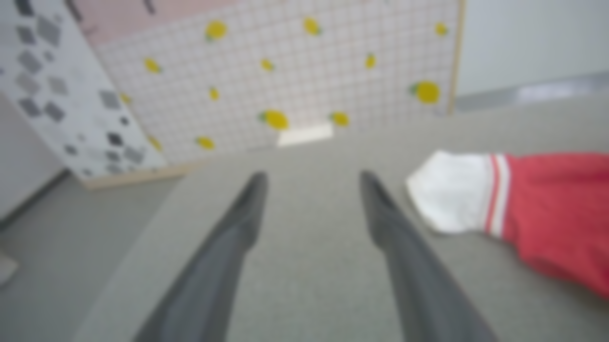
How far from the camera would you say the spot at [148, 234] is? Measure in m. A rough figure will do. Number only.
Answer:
0.35
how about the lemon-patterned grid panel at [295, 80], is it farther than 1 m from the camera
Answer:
No.
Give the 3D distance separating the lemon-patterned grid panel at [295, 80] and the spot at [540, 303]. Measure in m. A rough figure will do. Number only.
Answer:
0.84
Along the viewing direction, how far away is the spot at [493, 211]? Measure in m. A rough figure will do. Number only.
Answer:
0.21
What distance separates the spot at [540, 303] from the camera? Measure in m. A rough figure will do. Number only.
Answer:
0.16
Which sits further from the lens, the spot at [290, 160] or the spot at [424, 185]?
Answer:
spot at [290, 160]
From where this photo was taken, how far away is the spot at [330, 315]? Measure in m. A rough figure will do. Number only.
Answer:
0.19
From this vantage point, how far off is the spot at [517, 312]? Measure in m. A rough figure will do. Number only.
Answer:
0.16
